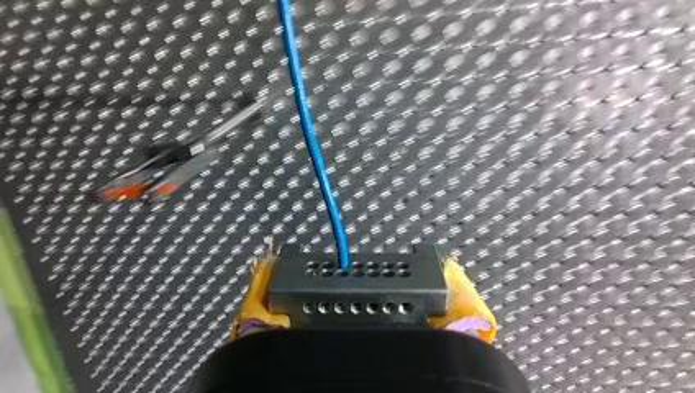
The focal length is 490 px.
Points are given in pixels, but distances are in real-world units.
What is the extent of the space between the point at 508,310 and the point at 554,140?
0.465ft

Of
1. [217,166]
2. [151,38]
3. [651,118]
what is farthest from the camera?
[217,166]

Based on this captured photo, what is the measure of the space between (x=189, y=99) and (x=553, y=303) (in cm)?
31.5

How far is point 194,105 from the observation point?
0.361 m

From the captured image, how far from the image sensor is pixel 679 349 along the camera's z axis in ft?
1.253

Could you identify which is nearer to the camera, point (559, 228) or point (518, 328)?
point (559, 228)

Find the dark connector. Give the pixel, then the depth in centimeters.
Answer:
[358,298], 11.3 centimeters

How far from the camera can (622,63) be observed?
0.301 m

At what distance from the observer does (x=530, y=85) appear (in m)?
0.316

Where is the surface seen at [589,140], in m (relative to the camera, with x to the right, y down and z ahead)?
(0.157, -0.046, 0.325)

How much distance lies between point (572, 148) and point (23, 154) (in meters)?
0.426

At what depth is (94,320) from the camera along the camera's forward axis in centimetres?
47.7

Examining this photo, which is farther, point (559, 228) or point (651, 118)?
point (559, 228)

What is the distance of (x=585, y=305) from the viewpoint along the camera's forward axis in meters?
0.379

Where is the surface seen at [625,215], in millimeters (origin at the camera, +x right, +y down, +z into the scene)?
(191, 3, 343)

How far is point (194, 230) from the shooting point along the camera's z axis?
41.0 centimetres

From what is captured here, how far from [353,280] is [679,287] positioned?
1.123 ft

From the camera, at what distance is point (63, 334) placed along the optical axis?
49.5 cm
